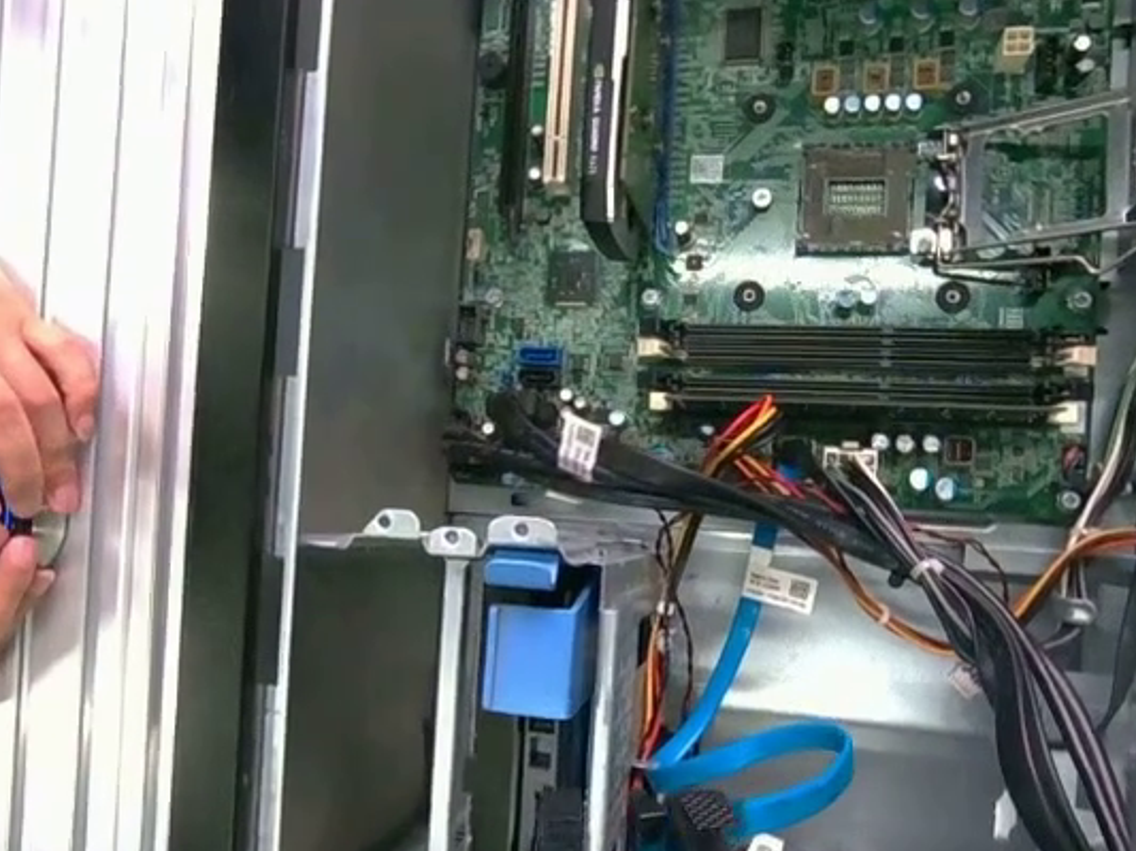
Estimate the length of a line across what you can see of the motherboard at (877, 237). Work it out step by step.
True size ≈ 24.5 cm
Edge pixels: (469, 208), (1113, 255)
Size in the image = sqrt((1113 - 469)^2 + (255 - 208)^2) = 646 px
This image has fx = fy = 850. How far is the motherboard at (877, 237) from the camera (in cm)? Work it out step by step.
Depth = focal length * true size / size in the image = 850 * 24.5 / 646 = 32.2 cm
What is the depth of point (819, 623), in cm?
33.8
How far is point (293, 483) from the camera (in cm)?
20.8
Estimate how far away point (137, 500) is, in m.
0.416
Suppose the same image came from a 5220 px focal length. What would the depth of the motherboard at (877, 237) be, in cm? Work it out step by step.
Depth = focal length * true size / size in the image = 5220 * 24.5 / 646 = 198.0 cm
